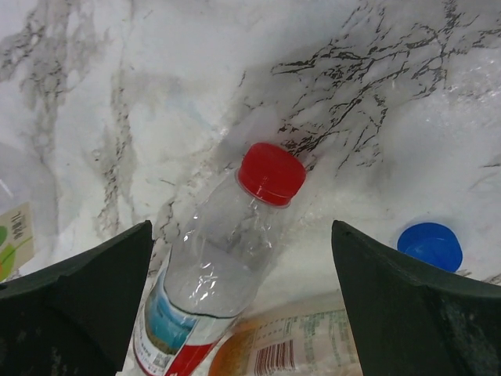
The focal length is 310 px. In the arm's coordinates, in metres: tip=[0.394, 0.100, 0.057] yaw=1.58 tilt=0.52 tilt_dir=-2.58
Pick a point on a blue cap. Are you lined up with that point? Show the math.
Blue cap: at (430, 243)
Spot straight below the gripper: (261, 197)
Error right in the image ~ 0.093 m
Error up in the image ~ -0.013 m
Image right, in the arm's axes = (cos(yaw), sin(yaw)) = (cos(1.58), sin(1.58)) = (-0.009, 1.000)
Image up, in the arm's axes = (-sin(yaw), cos(yaw)) = (-1.000, -0.009)
Move = error right * image right + error up * image up = 0.093 * (-0.009, 1.000) + (-0.013) * (-1.000, -0.009) = (0.012, 0.093) m
Target = tip + move = (0.394, 0.100) + (0.012, 0.093) = (0.406, 0.193) m
Distance to move = sqrt(0.012**2 + 0.093**2) = 0.094 m
Lined up (within 0.02 m)? 0.094 >= 0.02, so no
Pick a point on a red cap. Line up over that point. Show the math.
Red cap: at (272, 174)
Spot straight below the gripper: (261, 197)
Error right in the image ~ 0.012 m
Error up in the image ~ 0.027 m
Image right, in the arm's axes = (cos(yaw), sin(yaw)) = (cos(1.58), sin(1.58)) = (-0.009, 1.000)
Image up, in the arm's axes = (-sin(yaw), cos(yaw)) = (-1.000, -0.009)
Move = error right * image right + error up * image up = 0.012 * (-0.009, 1.000) + 0.027 * (-1.000, -0.009) = (-0.027, 0.012) m
Target = tip + move = (0.394, 0.100) + (-0.027, 0.012) = (0.367, 0.112) m
Distance to move = sqrt((-0.027)**2 + 0.012**2) = 0.030 m
Lined up already (within 0.02 m)? 0.030 >= 0.02, so no
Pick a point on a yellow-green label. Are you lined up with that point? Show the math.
Yellow-green label: at (16, 231)
Spot straight below the gripper: (261, 197)
Error right in the image ~ -0.158 m
Error up in the image ~ -0.027 m
Image right, in the arm's axes = (cos(yaw), sin(yaw)) = (cos(1.58), sin(1.58)) = (-0.009, 1.000)
Image up, in the arm's axes = (-sin(yaw), cos(yaw)) = (-1.000, -0.009)
Move = error right * image right + error up * image up = -0.158 * (-0.009, 1.000) + (-0.027) * (-1.000, -0.009) = (0.028, -0.158) m
Target = tip + move = (0.394, 0.100) + (0.028, -0.158) = (0.422, -0.058) m
Distance to move = sqrt(0.028**2 + (-0.158)**2) = 0.160 m
Lined up (within 0.02 m)? 0.160 >= 0.02, so no
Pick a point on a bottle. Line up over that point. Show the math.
Bottle: at (209, 281)
Spot straight below the gripper: (261, 197)
Error right in the image ~ -0.016 m
Error up in the image ~ -0.030 m
Image right, in the arm's axes = (cos(yaw), sin(yaw)) = (cos(1.58), sin(1.58)) = (-0.009, 1.000)
Image up, in the arm's axes = (-sin(yaw), cos(yaw)) = (-1.000, -0.009)
Move = error right * image right + error up * image up = -0.016 * (-0.009, 1.000) + (-0.030) * (-1.000, -0.009) = (0.030, -0.016) m
Target = tip + move = (0.394, 0.100) + (0.030, -0.016) = (0.424, 0.084) m
Distance to move = sqrt(0.030**2 + (-0.016)**2) = 0.034 m
Lined up already (within 0.02 m)? 0.034 >= 0.02, so no
